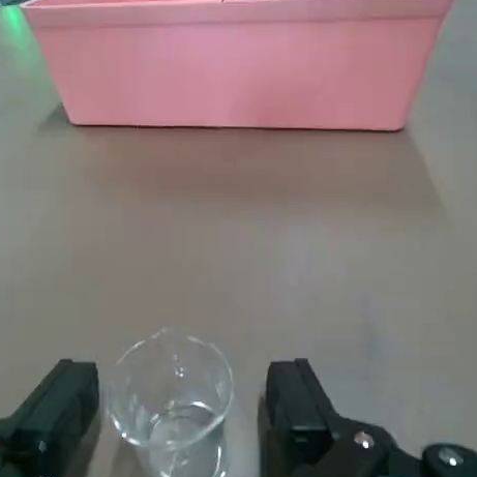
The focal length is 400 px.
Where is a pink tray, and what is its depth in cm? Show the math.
Position in the image: (155, 60)
Edge pixels: (48, 62), (425, 62)
Apparent span = 425 - 48 = 377 px
Actual span ~ 29.7 cm
Distance = focal length * actual span / apparent span = 400 * 29.7 / 377 = 31.5 cm
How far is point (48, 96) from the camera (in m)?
0.447
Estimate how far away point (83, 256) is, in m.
0.239
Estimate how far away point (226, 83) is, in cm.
32.2
